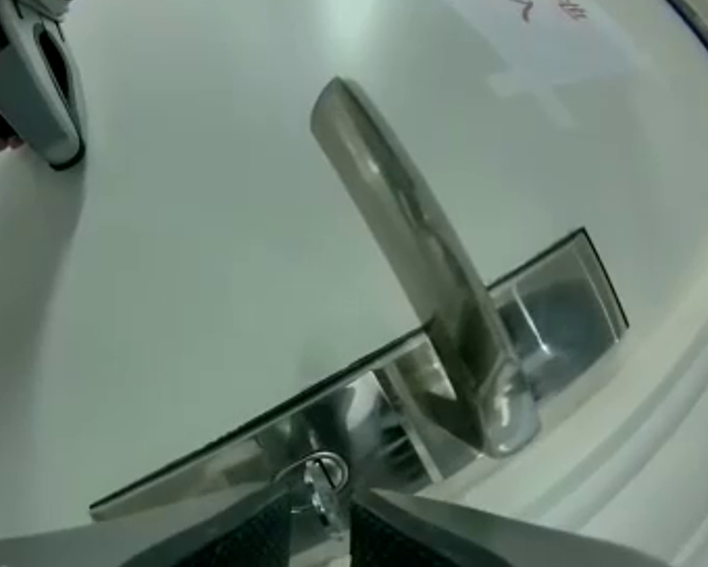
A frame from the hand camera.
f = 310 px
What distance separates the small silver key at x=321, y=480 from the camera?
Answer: 12.4 centimetres
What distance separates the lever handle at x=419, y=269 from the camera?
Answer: 9.8 centimetres
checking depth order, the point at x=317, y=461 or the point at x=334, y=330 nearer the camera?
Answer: the point at x=317, y=461
